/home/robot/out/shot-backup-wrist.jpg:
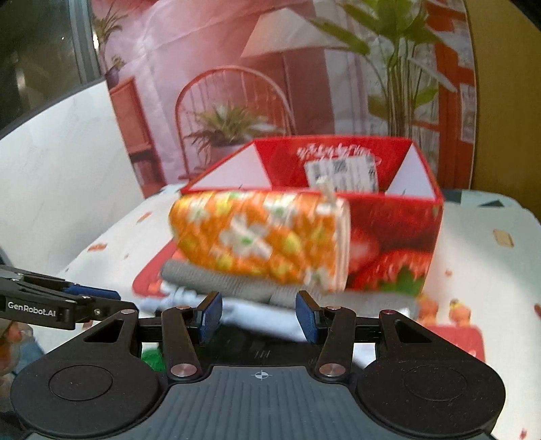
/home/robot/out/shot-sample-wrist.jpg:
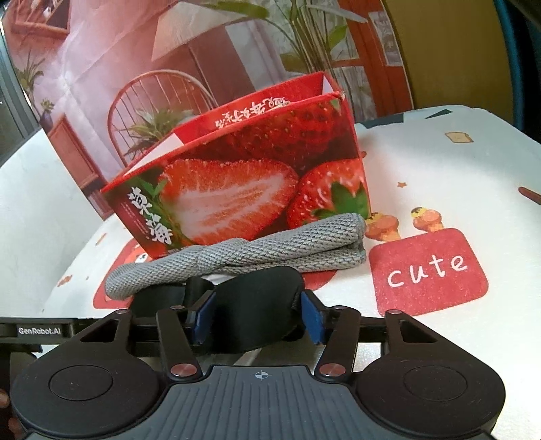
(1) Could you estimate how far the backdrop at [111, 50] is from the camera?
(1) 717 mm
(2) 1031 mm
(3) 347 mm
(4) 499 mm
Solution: 4
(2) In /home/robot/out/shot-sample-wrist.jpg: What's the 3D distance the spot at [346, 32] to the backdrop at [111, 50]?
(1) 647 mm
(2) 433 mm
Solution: 1
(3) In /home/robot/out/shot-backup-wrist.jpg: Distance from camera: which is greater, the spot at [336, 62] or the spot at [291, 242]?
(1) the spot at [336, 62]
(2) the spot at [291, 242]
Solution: 1
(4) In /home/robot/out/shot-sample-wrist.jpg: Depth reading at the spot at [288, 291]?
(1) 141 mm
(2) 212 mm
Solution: 1
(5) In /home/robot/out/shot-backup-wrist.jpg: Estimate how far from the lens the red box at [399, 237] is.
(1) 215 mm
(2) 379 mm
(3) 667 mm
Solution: 1
